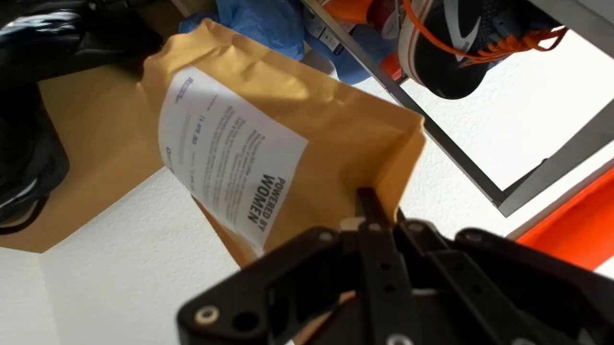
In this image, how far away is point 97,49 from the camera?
0.622 meters

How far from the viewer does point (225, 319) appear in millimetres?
84

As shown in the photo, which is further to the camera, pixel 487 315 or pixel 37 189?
pixel 37 189

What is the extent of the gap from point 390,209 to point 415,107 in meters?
0.337

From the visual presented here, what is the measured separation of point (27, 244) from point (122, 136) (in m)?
0.367

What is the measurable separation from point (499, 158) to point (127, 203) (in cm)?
93.1

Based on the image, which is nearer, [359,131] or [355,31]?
[359,131]

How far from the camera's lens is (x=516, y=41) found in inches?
10.89

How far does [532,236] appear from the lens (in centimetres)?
71.2

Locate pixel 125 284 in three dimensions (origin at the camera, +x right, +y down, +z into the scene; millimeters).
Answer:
(-470, 287, 901)

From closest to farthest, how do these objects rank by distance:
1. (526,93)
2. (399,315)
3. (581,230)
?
(399,315), (581,230), (526,93)

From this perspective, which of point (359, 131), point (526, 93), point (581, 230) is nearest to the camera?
point (359, 131)

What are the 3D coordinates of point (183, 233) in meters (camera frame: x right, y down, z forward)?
(-0.326, 0.156, 0.910)

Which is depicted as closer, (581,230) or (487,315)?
(487,315)

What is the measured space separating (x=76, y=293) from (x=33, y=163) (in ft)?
1.331

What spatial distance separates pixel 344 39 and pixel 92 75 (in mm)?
617

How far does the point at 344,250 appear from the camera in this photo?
0.122 metres

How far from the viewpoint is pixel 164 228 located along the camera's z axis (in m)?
0.914

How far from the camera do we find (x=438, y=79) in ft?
1.336

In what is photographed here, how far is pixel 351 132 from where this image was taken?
164mm

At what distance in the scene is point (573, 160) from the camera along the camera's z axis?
0.238 metres

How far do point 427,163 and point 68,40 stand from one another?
729 millimetres

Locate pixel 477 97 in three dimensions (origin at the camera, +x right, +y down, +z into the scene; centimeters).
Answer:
(39.9, -18.1, 83.8)
